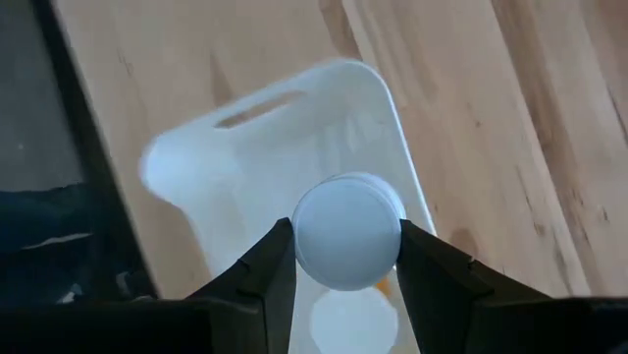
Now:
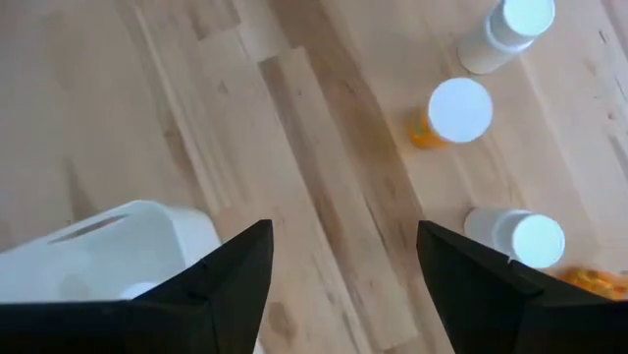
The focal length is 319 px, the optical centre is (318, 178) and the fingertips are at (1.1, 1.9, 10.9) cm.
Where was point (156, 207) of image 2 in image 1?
[368, 72]
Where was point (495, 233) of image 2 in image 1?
out of view
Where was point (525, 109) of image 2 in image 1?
out of view
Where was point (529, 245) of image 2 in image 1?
out of view
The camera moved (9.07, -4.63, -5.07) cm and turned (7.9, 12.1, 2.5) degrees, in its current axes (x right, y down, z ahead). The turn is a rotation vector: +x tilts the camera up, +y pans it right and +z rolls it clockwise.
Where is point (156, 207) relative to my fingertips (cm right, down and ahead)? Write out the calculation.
Same point in image 1: (368, 72)
Lens distortion: small
Corrected for the turn = (368, 72) rotated by (-7.9, -12.1, -2.5) degrees = (296, 119)
Disparity in x = 296 - 156 = 140 px
Pixels from centre = 296 - 318 = -22 px
Depth = (focal length * move right - pixels from centre * move ahead) / disparity = (319 * 9.07 - (-22) * (-5.07)) / 140 = (2893.33 - 111.54) / 140 = 2781.79 / 140 = 19.9 cm
Right of the camera = (x - centre x) * depth / focal length = (156 - 318) * 19.9 / 319 = -10.1 cm
Down from the camera = (y - centre y) * depth / focal length = (207 - 178) * 19.9 / 319 = 1.8 cm
Offset = (right, down, depth) - fingertips = (-10.1, 1.8, 19.9) - (1.1, 1.9, 10.9) = (-11.2, -0.1, 9.0) cm
Is that point where the fingertips would close? no
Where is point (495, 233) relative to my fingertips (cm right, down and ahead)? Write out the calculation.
Same point in image 1: out of view, so can't triangulate
Depth by eye: about 22.0 cm
Right of the camera = (x - centre x) * depth / focal length = (495 - 318) * 22.0 / 319 = 12.2 cm
Down from the camera = (y - centre y) * depth / focal length = (233 - 178) * 22.0 / 319 = 3.8 cm
Offset = (right, down, depth) - fingertips = (12.2, 3.8, 22.0) - (1.1, 1.9, 10.9) = (11.1, 1.9, 11.1) cm
Is that point where the fingertips would close? no
